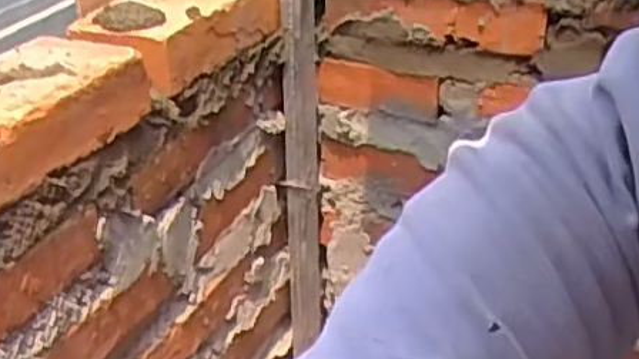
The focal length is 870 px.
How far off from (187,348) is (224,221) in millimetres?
112

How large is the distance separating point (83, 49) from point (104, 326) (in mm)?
194

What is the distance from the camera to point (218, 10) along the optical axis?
648 millimetres

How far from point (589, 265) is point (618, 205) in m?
0.021

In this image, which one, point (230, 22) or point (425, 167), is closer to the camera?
point (230, 22)

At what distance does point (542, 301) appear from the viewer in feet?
0.905

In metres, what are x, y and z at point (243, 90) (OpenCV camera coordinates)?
(-0.062, -0.073, 0.710)

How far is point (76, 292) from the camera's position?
56.7 cm

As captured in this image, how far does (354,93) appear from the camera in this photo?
778mm

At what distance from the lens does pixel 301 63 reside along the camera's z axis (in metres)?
0.751

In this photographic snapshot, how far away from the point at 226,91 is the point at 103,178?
6.10 inches

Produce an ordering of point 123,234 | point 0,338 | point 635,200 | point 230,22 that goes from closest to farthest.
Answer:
point 635,200 < point 0,338 < point 123,234 < point 230,22

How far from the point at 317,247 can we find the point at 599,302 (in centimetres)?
57.7

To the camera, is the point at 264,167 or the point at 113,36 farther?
the point at 264,167

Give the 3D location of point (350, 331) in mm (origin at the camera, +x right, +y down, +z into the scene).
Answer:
(9, 47, 267)

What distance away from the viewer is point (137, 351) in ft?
2.159

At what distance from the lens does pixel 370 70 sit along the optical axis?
0.758 meters

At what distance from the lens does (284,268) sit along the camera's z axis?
33.50 inches

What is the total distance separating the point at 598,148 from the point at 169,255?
1.417 feet

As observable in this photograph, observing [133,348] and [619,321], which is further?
[133,348]

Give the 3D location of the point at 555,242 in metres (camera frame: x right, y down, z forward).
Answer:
(0.075, 0.020, 0.283)

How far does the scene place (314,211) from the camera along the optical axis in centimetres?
83.8

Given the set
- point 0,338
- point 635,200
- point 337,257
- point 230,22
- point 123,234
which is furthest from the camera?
point 337,257
